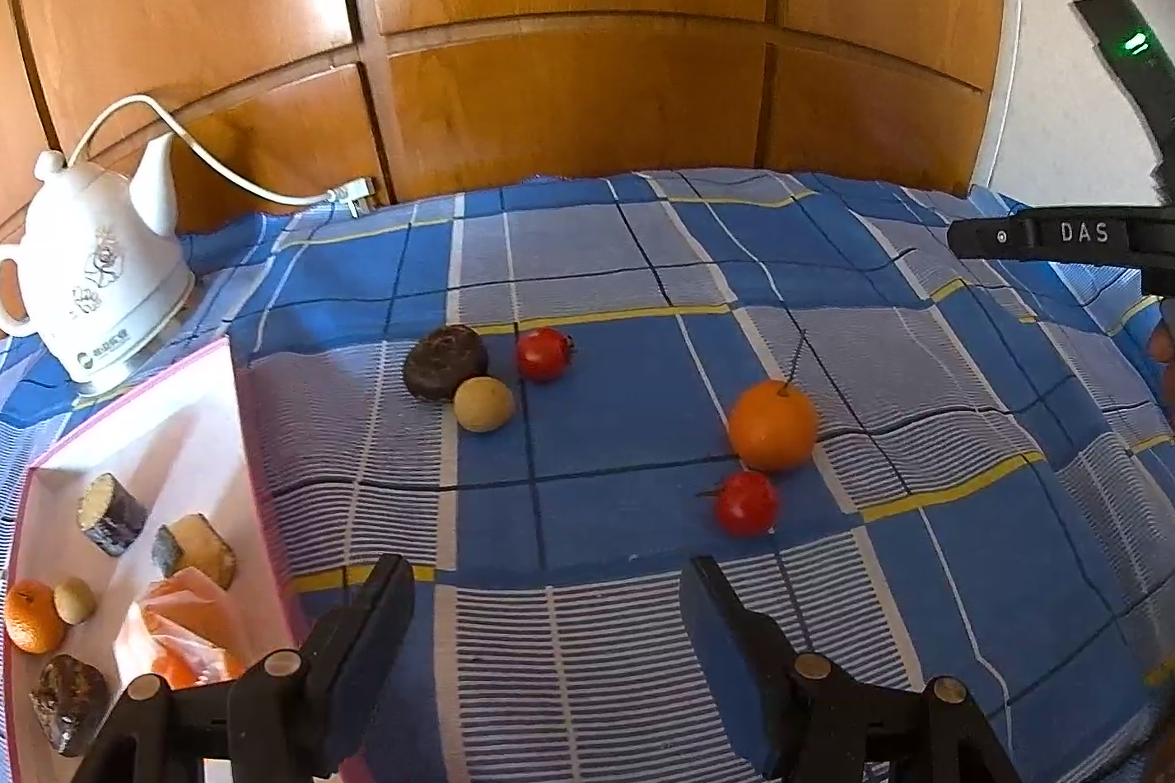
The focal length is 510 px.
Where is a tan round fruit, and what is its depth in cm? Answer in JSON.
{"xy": [482, 403], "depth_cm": 22.6}
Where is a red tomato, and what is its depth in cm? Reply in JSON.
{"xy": [542, 351], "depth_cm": 25.1}
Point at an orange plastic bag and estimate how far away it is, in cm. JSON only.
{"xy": [180, 633], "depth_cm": 11.7}
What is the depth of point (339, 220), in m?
0.414
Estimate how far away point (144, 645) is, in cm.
11.2
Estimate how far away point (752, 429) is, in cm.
20.3
